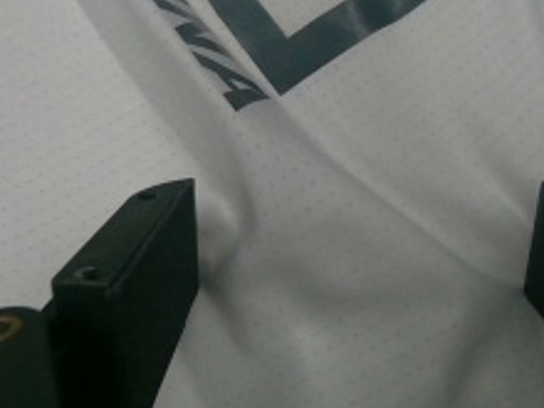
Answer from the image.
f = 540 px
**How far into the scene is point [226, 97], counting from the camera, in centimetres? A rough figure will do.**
It's about 10 cm away.

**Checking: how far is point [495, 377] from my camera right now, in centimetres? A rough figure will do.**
About 9 cm.

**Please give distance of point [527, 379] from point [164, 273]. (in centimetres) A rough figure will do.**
About 6 cm apart.

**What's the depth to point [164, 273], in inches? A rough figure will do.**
Point [164, 273] sits about 3 in away.

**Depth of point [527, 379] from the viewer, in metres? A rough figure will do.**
0.09 m.

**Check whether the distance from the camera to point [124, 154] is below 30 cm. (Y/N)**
Y

